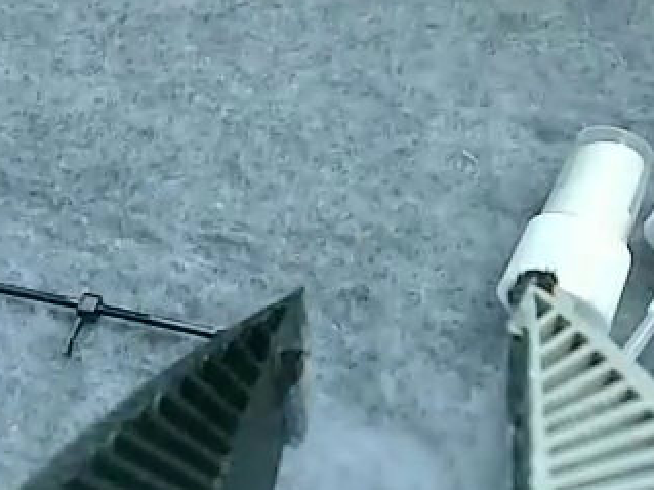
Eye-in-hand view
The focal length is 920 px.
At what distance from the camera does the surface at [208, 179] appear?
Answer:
~0.204 m
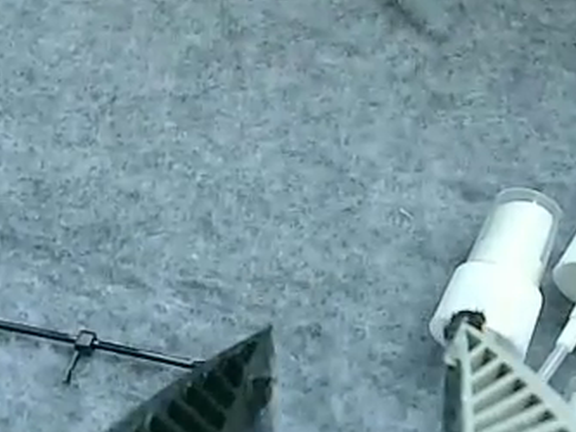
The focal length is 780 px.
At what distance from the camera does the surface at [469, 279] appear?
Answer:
~0.180 m
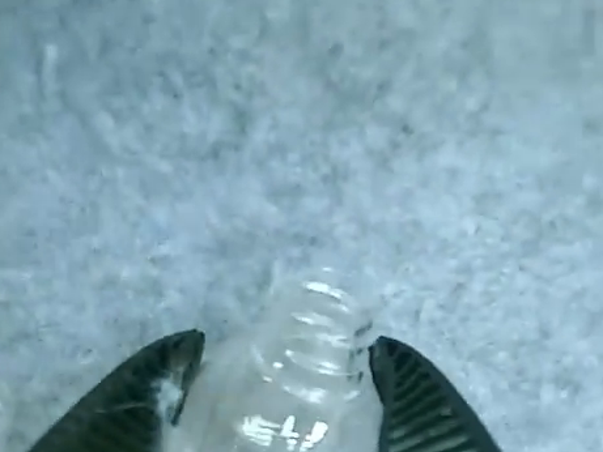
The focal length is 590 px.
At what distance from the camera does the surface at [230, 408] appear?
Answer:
~0.143 m
